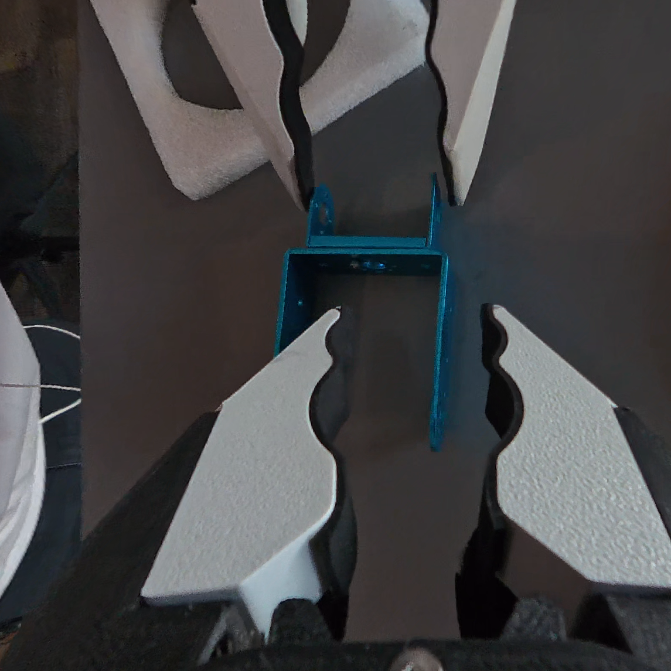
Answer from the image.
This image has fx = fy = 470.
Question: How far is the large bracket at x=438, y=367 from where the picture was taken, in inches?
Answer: approx. 5.7 in

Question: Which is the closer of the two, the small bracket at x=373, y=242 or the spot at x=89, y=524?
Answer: the small bracket at x=373, y=242

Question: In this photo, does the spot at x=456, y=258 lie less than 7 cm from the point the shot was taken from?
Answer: no

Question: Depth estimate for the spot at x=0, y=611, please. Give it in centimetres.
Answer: approx. 52.1 cm

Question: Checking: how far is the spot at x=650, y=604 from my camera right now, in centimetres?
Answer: approx. 5.3 cm

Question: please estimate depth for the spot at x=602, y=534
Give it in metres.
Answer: approx. 0.062 m

